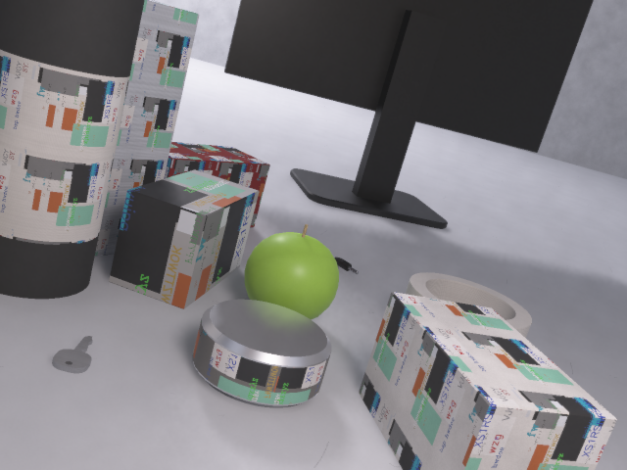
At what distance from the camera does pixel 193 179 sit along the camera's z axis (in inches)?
22.87

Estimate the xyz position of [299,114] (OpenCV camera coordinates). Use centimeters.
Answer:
(-3.9, -33.5, 191.6)

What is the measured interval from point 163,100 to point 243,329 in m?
0.225

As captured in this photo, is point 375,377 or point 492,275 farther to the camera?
point 492,275

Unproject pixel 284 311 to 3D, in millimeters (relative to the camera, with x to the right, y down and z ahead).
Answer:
(-20, 52, 468)

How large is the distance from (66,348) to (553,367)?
0.285 m

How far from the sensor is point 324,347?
17.01 inches

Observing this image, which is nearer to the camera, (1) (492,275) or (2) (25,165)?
(2) (25,165)

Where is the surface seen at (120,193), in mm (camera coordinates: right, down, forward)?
(-155, -34, 558)

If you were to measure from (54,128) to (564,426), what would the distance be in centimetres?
33.9

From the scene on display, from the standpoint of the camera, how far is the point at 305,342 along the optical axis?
431 millimetres

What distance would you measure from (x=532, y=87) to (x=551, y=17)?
10.4 centimetres

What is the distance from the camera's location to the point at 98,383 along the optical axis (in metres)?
0.389

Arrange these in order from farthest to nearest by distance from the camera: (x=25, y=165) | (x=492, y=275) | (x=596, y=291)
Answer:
(x=596, y=291), (x=492, y=275), (x=25, y=165)

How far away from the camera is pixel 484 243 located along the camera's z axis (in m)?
0.999

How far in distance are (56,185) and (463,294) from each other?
0.348 metres

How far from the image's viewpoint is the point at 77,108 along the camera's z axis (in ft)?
1.417

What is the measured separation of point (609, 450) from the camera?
48.2 centimetres

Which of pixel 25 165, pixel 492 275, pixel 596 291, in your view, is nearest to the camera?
pixel 25 165

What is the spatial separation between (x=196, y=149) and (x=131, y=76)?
192 millimetres

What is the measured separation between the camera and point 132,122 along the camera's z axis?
0.540 metres

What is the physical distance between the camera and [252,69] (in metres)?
0.950
